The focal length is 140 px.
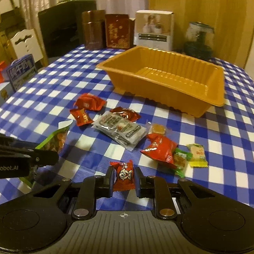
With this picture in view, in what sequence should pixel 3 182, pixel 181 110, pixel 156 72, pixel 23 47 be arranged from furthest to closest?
1. pixel 23 47
2. pixel 156 72
3. pixel 181 110
4. pixel 3 182

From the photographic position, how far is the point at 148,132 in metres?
0.252

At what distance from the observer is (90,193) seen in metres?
0.070

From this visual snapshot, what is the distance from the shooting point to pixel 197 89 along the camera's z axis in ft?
1.172

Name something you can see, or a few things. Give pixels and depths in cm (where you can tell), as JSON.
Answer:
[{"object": "orange tray", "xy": [165, 77], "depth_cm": 39.9}, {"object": "small red candy", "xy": [123, 174], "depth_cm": 13.3}, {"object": "clear grey packet", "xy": [119, 129]}, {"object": "larger red packet", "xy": [160, 149], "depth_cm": 18.6}]

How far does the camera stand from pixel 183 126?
262mm

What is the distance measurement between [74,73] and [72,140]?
28.2 cm

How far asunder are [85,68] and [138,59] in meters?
0.174

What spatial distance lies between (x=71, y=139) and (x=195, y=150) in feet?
0.691

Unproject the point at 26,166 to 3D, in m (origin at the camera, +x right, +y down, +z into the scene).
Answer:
(-0.085, 0.032, 0.099)

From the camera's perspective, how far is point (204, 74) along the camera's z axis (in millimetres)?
356

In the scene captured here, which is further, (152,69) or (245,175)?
(152,69)

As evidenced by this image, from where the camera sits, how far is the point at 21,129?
26.2cm

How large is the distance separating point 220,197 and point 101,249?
63 mm

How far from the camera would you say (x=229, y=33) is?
1.469 ft

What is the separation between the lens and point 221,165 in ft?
0.654

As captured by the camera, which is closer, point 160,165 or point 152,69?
point 160,165

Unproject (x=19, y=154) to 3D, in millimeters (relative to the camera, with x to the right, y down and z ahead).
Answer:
(-90, 22, 97)
